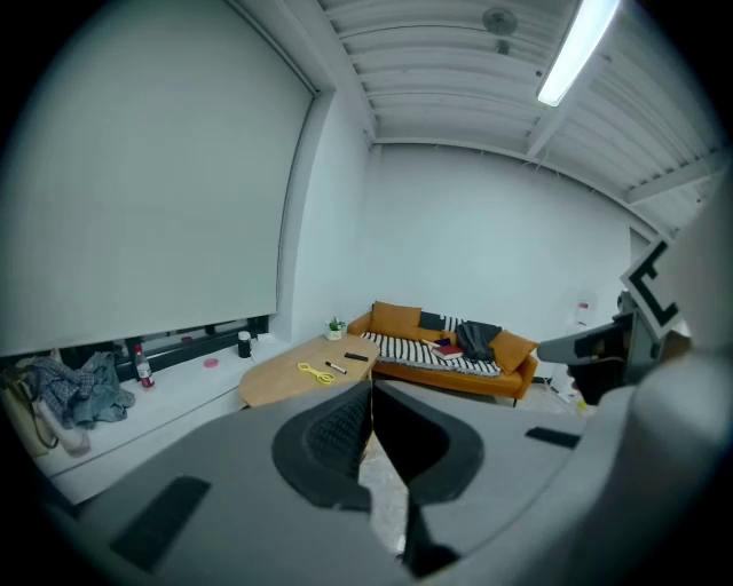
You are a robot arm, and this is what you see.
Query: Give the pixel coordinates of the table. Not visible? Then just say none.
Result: [281, 381]
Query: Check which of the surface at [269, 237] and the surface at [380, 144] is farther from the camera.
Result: the surface at [380, 144]
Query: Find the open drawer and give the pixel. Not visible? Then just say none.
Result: none
